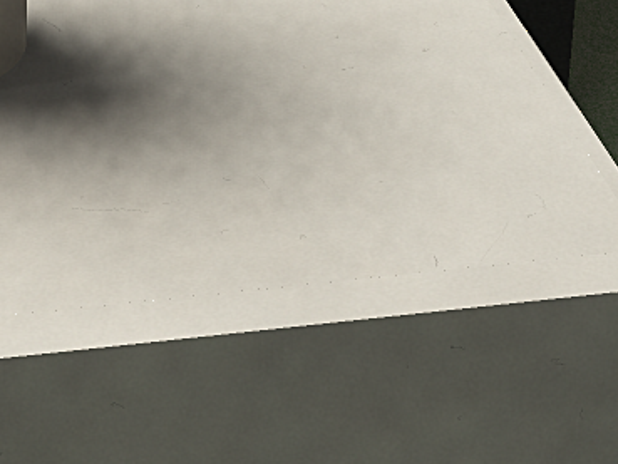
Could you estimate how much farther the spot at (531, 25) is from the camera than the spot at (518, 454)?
Just about 2.569 metres.
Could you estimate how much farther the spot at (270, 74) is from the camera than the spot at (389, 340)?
Just about 0.075 metres.
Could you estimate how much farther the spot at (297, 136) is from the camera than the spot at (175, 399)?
Just about 0.054 metres.
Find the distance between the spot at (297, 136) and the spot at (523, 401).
About 0.074 metres, straight-line.
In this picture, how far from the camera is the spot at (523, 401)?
The depth is 0.318 metres.
